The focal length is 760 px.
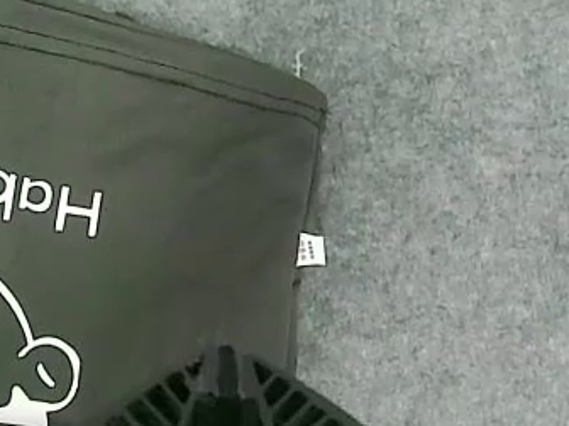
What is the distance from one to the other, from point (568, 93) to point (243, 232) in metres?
0.219

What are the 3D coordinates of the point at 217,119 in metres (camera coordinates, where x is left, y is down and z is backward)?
(0.029, -0.041, -0.334)

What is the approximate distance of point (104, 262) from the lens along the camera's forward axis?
0.315 meters

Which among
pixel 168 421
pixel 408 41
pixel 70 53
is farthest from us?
pixel 408 41

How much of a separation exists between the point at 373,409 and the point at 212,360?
9.58 inches

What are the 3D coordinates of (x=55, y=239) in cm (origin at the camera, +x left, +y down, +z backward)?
(9.3, 1.1, -30.9)

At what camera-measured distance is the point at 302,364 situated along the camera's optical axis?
0.352 metres

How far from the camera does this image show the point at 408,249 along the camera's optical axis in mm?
381

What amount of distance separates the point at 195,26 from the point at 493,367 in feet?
0.736

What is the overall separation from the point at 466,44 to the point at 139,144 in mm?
193

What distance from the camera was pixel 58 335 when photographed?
11.93 inches

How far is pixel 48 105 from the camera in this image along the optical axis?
311 millimetres

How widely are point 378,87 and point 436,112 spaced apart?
3.5 cm

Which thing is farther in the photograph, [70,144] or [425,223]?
[425,223]

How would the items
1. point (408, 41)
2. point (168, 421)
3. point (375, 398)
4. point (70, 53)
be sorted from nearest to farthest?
point (168, 421), point (70, 53), point (375, 398), point (408, 41)

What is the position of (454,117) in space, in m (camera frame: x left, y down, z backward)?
(-0.090, -0.050, -0.404)

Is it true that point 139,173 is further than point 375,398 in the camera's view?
No

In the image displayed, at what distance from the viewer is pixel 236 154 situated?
33.5 centimetres

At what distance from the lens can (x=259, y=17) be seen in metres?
0.376

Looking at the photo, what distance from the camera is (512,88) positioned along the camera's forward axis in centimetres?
42.0

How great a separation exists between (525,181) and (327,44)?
13.1cm

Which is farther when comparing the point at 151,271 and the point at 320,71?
the point at 320,71

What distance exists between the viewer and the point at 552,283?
40.7 cm
